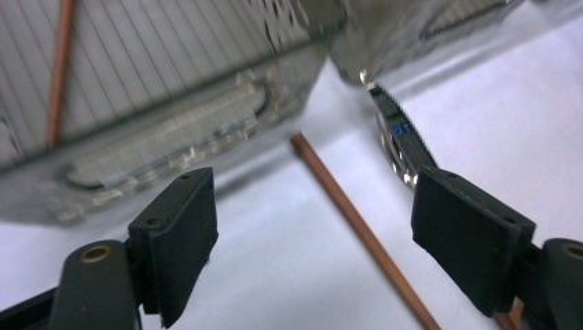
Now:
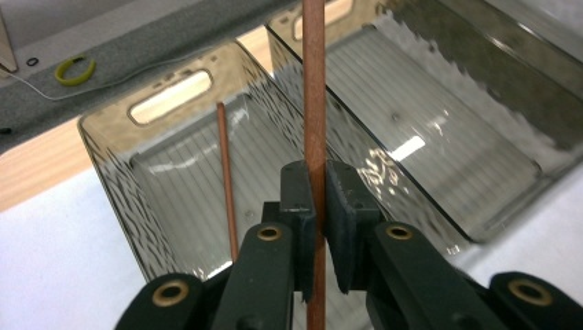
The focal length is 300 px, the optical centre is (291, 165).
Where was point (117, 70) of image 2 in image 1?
out of view
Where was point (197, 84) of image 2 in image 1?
out of view
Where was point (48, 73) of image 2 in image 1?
out of view
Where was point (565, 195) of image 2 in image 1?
[523, 48]
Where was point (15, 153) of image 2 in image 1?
out of view
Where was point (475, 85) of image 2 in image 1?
out of view
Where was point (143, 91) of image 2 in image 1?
out of view
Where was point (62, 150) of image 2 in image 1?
out of view
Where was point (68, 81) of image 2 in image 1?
out of view
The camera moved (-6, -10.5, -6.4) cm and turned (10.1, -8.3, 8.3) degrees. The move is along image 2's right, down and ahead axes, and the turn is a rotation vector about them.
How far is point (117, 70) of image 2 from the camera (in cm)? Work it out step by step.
Match in image 1: out of view, so can't triangulate
Depth by eye ≈ 132.2 cm
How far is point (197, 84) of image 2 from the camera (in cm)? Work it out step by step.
Match in image 1: out of view, so can't triangulate
Depth by eye ≈ 29.4 cm
